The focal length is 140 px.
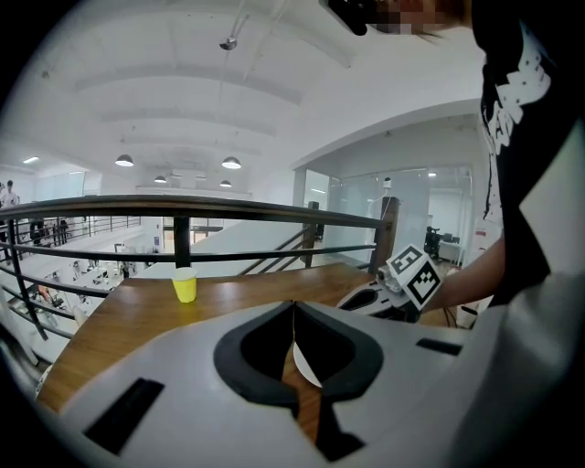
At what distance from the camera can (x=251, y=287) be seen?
43.7 centimetres

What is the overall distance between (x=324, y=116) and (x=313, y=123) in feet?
1.03

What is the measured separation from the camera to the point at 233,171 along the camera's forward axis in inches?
217.42

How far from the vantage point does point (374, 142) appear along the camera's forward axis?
256.0cm

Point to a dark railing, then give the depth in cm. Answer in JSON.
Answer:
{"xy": [182, 209], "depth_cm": 42.9}

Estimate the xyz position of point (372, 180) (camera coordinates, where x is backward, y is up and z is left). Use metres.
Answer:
(-3.176, 1.386, -2.112)

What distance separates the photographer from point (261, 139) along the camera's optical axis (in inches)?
153.79

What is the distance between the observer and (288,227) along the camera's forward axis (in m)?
2.42

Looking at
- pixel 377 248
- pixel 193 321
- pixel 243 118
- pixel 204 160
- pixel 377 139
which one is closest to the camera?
pixel 193 321

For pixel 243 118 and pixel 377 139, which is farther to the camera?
pixel 243 118

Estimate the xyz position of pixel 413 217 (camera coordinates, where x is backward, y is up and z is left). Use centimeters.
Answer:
(-239.0, 35.3, -262.4)

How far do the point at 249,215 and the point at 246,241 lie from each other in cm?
153.5

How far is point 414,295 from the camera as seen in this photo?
0.16 metres

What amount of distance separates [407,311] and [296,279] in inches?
15.81

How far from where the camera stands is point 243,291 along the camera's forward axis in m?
0.41

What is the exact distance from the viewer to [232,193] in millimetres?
5964

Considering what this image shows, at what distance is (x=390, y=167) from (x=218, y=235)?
146.85 inches

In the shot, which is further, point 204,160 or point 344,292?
point 204,160
